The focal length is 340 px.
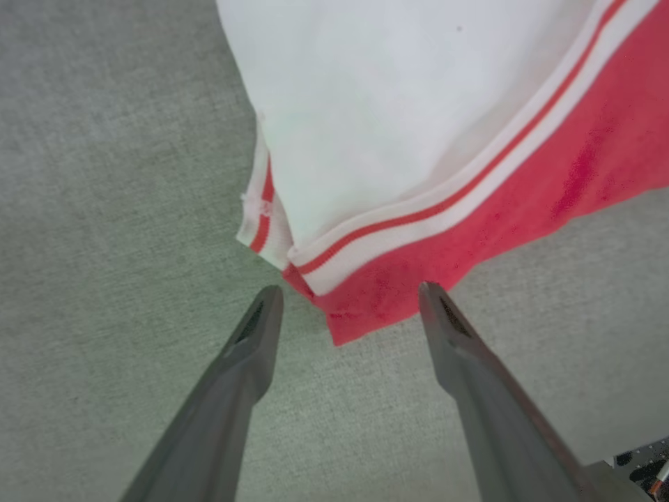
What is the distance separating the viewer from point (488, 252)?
0.12 metres

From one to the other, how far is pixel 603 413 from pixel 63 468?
0.794 ft

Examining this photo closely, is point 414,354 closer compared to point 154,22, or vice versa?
point 154,22

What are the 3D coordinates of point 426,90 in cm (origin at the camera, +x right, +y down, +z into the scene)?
(2.8, -5.0, 10.2)

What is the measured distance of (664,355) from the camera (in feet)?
0.48

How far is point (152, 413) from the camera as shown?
133 millimetres

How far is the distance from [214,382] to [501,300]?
10.7 centimetres

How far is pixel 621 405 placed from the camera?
0.15m

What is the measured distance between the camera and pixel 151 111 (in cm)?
10.7

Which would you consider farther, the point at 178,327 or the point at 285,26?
the point at 178,327

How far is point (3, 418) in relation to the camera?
0.13 metres

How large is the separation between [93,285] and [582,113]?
0.17 metres

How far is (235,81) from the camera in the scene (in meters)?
0.10

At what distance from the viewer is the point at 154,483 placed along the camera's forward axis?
0.05 m

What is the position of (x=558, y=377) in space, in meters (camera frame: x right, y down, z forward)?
(0.099, 0.057, 0.145)

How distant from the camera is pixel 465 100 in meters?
0.10

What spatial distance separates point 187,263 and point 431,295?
8.1 cm

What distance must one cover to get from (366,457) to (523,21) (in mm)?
177

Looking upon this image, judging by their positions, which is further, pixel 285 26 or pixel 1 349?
pixel 1 349

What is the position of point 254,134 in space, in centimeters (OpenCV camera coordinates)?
(-2.6, -3.7, 10.8)

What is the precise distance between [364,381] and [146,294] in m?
0.09
